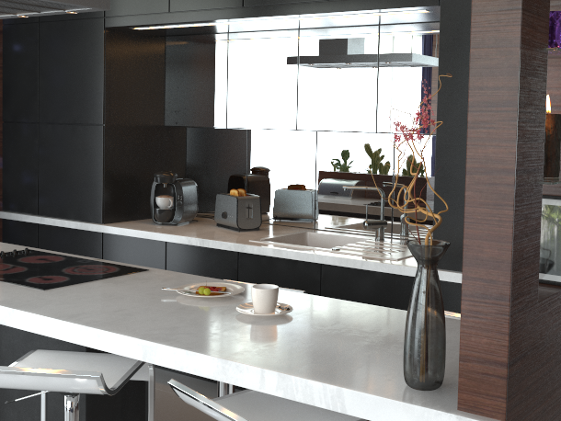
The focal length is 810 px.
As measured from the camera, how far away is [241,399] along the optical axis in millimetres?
2184

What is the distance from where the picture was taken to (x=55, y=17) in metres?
4.78

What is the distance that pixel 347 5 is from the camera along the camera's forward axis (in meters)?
3.59

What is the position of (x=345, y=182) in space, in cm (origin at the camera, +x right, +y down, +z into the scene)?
(36, -16, 446)

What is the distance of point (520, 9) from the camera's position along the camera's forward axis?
63.0 inches

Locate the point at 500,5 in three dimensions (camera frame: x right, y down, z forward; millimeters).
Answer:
(450, -420, 1624)

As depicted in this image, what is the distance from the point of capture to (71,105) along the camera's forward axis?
4750 mm

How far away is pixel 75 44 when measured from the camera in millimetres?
4691

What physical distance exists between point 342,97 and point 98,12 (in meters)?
1.48

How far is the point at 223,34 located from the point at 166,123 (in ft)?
2.26

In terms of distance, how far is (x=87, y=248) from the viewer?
4.75 m

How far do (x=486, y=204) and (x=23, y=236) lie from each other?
156 inches

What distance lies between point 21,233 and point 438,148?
9.41 ft

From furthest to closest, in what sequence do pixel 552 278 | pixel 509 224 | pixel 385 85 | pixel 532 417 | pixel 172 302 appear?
pixel 385 85
pixel 172 302
pixel 552 278
pixel 532 417
pixel 509 224

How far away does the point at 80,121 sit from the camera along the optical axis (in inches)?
186

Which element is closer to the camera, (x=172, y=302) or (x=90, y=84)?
(x=172, y=302)

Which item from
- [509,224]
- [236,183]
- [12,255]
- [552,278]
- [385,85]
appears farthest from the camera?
[236,183]

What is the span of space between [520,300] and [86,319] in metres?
1.35

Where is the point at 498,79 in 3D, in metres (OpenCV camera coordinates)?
(0.45, -0.27, 1.64)

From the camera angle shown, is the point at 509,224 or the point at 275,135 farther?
the point at 275,135

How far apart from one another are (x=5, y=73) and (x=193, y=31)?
1.31m

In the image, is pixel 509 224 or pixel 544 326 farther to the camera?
pixel 544 326

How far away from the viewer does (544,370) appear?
189 cm
